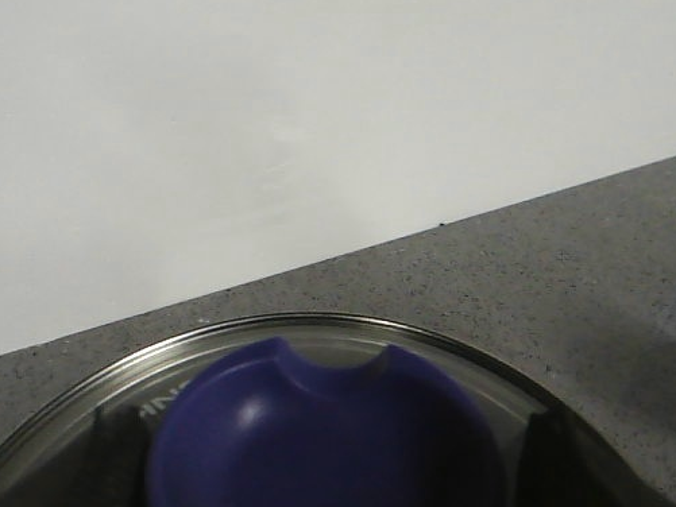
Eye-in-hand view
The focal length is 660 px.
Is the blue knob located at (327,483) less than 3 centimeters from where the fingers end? Yes.
